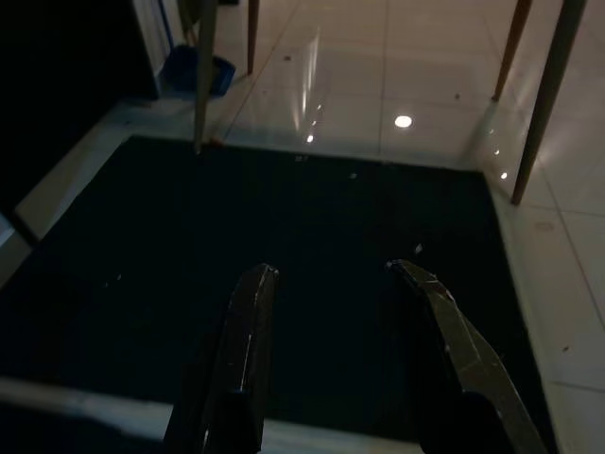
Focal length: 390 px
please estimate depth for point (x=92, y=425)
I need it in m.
Somewhere near 0.799 m.

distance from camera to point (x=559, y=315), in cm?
It's 96.2 cm away.

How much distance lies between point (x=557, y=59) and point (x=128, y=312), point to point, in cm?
Estimated: 121.9 cm.

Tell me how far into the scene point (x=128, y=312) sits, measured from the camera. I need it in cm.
The camera is 94.6 cm from point (x=128, y=312).

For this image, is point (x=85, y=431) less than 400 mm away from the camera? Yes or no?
No

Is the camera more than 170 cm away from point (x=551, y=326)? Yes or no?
No

